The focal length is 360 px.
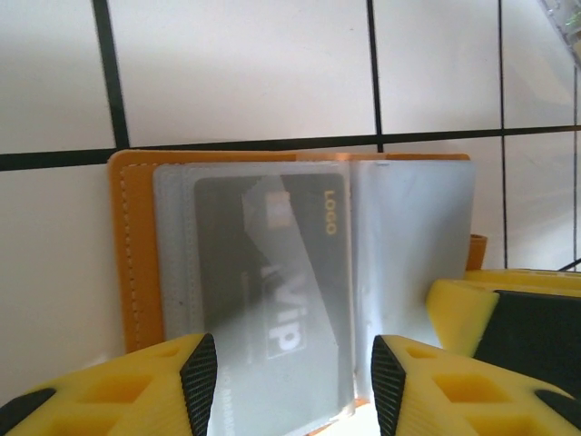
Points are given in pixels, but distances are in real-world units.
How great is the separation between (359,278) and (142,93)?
0.10 m

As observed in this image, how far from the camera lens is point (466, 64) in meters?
0.18

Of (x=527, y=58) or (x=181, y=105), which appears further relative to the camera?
(x=527, y=58)

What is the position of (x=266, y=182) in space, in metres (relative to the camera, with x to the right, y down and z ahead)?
(-0.007, -0.012, 0.111)

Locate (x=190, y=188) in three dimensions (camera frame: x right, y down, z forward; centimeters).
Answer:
(-2.7, -0.9, 10.0)

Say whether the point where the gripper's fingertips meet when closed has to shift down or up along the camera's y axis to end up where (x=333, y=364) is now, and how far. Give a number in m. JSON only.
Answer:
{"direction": "down", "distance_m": 0.018}

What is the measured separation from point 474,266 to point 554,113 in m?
0.14

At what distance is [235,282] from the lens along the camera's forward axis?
0.11 metres

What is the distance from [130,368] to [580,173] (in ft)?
1.05

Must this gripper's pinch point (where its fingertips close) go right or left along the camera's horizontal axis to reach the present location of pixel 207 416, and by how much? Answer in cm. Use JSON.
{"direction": "left", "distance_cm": 2.2}

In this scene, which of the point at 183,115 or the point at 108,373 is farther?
the point at 183,115

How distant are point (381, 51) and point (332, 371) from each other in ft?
0.42

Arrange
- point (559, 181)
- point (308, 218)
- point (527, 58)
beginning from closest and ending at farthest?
1. point (308, 218)
2. point (527, 58)
3. point (559, 181)

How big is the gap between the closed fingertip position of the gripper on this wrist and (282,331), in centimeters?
2.3

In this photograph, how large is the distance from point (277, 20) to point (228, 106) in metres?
0.04

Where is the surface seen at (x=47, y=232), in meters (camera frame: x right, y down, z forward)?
(-0.061, 0.003, 0.090)

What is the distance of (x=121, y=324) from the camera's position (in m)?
0.10

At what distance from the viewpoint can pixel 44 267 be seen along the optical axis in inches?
3.55

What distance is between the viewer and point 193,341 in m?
0.08

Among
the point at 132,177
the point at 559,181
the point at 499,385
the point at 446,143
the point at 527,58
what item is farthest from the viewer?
the point at 559,181

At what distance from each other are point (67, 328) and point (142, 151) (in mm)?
51

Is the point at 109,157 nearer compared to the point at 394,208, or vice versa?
the point at 109,157

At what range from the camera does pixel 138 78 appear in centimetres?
9.9

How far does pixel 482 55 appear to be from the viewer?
0.19m

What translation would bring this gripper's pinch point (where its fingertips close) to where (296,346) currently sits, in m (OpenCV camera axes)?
(0.001, 0.008, 0.026)

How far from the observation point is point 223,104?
4.44 inches

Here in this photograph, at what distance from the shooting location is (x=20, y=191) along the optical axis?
0.09 metres
